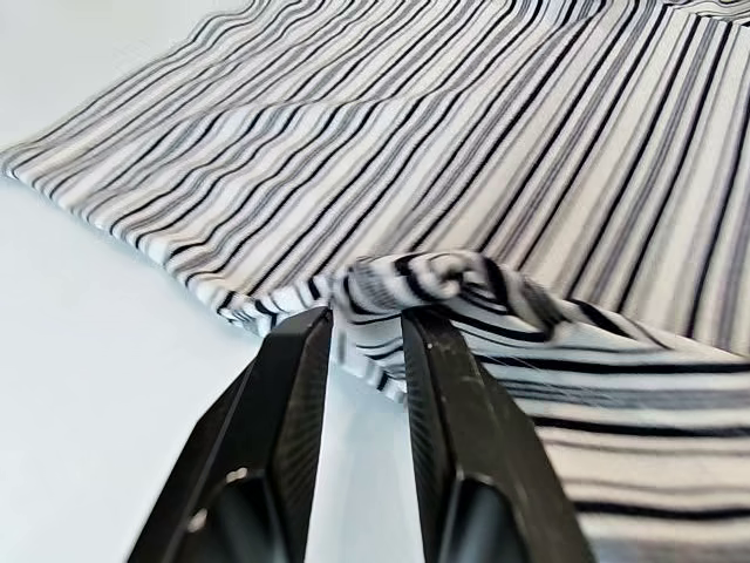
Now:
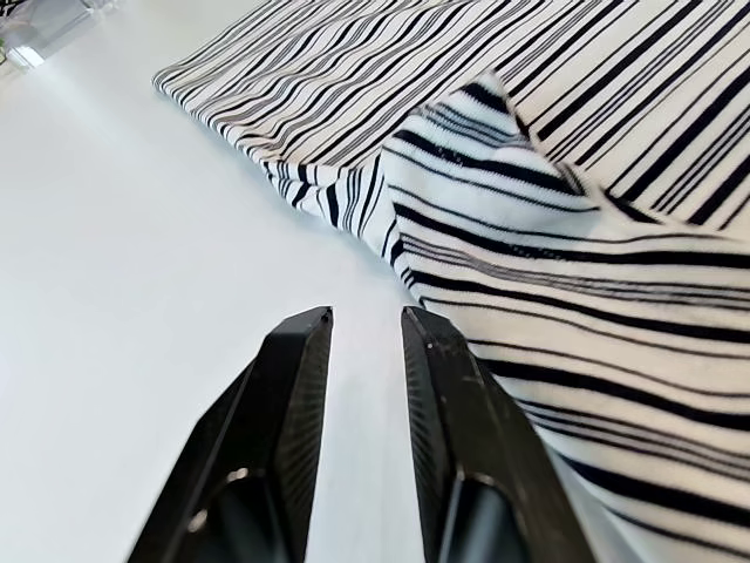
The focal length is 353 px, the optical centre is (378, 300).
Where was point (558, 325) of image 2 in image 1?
hidden
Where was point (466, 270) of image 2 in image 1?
hidden
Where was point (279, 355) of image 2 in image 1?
on the gripper
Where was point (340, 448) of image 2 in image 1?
out of view
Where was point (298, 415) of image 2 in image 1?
on the gripper
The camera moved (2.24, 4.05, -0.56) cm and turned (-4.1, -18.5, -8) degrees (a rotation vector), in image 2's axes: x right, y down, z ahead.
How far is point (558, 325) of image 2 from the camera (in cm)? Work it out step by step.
Same point in image 1: hidden, so can't triangulate
Estimated depth ≈ 10.3 cm
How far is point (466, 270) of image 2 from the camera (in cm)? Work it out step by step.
Same point in image 1: hidden, so can't triangulate
Estimated depth ≈ 11.8 cm
